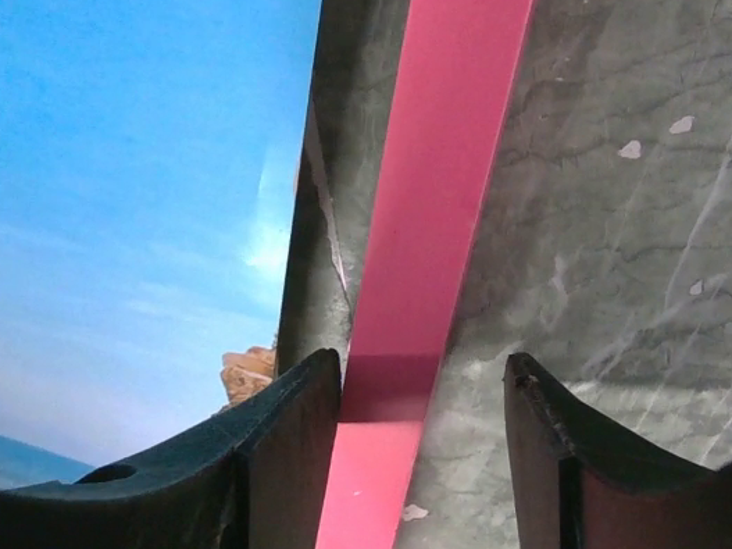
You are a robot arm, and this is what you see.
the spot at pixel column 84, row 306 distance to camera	159 mm
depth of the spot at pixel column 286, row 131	125 mm
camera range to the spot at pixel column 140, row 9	125 mm
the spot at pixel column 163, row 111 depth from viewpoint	132 mm
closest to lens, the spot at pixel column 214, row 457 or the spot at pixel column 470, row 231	The spot at pixel column 214, row 457
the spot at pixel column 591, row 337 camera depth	139 mm
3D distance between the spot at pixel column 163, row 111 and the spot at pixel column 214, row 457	79 mm
